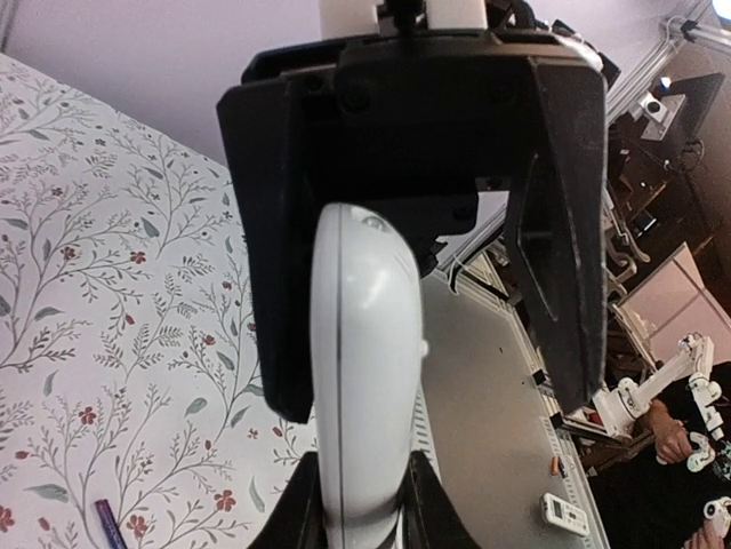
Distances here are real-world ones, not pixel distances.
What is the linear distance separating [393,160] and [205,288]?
0.33 meters

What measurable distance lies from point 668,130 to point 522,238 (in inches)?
29.15

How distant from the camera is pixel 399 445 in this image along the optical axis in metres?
0.06

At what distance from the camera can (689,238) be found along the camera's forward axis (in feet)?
9.71

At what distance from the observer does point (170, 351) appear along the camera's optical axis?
31.5 cm

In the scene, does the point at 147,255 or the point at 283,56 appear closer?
the point at 283,56

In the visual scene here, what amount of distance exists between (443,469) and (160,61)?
71.6cm

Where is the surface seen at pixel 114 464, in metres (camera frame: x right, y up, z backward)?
(-0.177, -0.140, -0.216)

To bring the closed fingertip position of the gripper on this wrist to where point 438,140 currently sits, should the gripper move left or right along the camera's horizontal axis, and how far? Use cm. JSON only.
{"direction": "right", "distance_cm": 2.3}

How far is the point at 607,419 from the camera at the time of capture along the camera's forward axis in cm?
81.8

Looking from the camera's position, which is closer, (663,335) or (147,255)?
(147,255)

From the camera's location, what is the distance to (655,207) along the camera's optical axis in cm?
360.3

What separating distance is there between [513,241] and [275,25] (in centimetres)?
55.5

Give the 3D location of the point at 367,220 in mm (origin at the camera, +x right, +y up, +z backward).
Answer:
(1, 8, -62)

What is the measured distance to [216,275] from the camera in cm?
41.5

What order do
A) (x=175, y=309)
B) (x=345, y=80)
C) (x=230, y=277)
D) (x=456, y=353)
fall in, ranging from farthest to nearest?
1. (x=456, y=353)
2. (x=230, y=277)
3. (x=175, y=309)
4. (x=345, y=80)

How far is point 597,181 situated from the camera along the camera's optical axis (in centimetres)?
7.2

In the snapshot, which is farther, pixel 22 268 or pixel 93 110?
pixel 93 110

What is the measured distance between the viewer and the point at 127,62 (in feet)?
1.63

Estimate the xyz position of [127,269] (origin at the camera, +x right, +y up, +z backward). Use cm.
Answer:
(-23.3, -0.1, -33.9)

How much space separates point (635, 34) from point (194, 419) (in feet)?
3.02

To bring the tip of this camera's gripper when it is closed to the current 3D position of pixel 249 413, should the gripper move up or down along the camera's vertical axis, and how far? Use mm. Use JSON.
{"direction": "down", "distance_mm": 77}

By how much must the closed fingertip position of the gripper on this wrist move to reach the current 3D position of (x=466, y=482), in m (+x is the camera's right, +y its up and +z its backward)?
(0.129, -0.212, -0.332)

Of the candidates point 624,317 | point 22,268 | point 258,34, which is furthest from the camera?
point 624,317

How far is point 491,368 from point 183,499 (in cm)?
56.9

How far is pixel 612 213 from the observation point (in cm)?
61.9

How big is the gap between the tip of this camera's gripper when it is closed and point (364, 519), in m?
0.03
